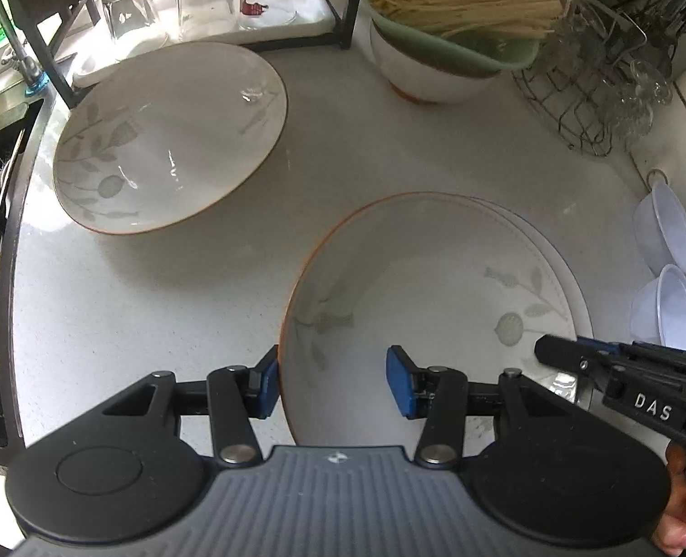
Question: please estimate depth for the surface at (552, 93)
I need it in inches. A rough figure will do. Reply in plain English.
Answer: It's about 13 inches away.

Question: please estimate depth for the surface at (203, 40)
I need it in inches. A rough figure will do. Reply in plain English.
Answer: Around 9 inches.

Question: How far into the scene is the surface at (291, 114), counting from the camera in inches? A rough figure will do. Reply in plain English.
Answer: Approximately 10 inches.

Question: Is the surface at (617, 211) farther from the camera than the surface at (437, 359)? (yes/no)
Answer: Yes.

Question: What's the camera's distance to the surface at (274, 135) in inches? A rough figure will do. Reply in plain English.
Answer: Roughly 8 inches.

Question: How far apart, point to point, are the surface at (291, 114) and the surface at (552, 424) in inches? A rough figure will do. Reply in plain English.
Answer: I get 10 inches.

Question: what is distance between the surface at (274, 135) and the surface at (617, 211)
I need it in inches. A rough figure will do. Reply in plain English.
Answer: Looks like 14 inches.

